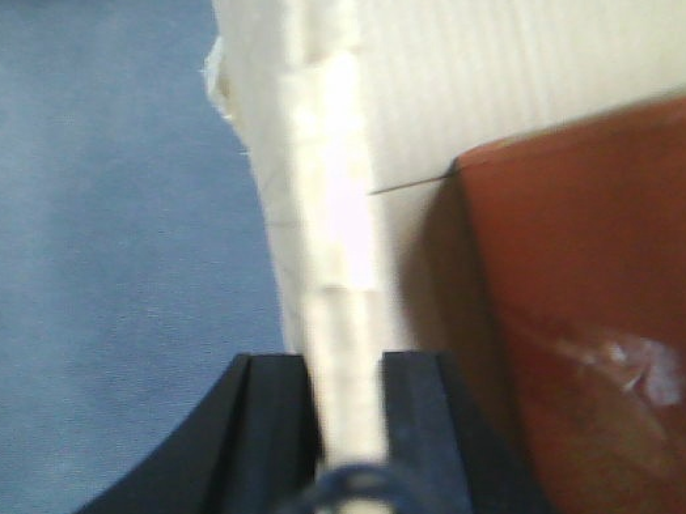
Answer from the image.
camera-to-box at (478, 59) distance: 25.2 cm
lens-to-point (215, 242) distance: 55.6 cm
3D distance between the box at (478, 59) and point (215, 242): 35.1 cm
lens-to-point (659, 135) distance: 14.9 cm
point (659, 135) / point (621, 343) distance: 6.4 cm
point (149, 481) distance from viewpoint: 7.7 cm
point (106, 212) depth (from camera): 54.0 cm
front-most of point (238, 313), point (621, 343): point (621, 343)
